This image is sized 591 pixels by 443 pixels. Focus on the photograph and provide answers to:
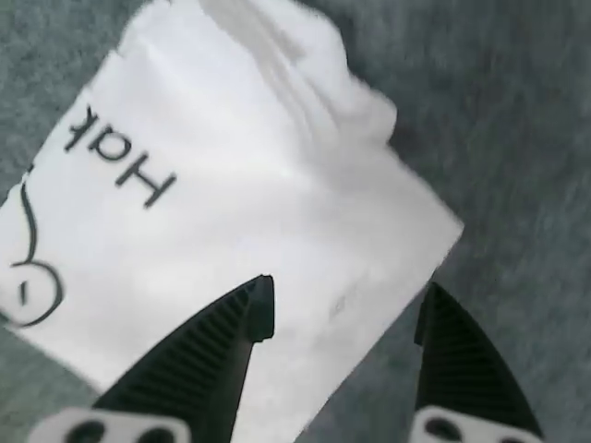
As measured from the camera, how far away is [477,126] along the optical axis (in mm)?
178

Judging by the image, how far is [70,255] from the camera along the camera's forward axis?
185mm

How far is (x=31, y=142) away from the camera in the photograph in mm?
176

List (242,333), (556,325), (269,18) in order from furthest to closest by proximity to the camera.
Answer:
1. (556,325)
2. (269,18)
3. (242,333)

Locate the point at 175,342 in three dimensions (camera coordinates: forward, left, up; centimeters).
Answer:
(9.9, 3.0, -2.9)

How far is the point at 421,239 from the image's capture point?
0.186m

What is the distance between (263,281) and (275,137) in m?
0.074

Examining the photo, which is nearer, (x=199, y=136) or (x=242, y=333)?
(x=242, y=333)

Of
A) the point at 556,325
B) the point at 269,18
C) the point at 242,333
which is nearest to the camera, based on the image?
the point at 242,333

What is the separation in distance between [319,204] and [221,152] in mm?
48

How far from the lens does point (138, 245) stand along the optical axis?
185 mm

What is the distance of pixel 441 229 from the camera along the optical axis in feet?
0.607

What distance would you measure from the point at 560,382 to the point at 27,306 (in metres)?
0.251

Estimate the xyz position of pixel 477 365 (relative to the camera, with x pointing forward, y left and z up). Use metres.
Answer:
(0.092, -0.038, -0.032)

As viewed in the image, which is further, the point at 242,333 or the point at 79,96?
the point at 79,96

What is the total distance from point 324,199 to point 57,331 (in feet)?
0.445

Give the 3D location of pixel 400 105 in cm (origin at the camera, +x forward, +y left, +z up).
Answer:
(17.6, -4.1, 4.9)

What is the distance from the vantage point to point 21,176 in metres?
0.178

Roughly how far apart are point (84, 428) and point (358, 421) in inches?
6.18

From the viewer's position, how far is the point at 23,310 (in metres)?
0.188

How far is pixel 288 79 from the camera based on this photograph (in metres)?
0.174

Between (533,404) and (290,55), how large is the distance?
19.8 centimetres

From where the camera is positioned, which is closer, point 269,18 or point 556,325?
point 269,18
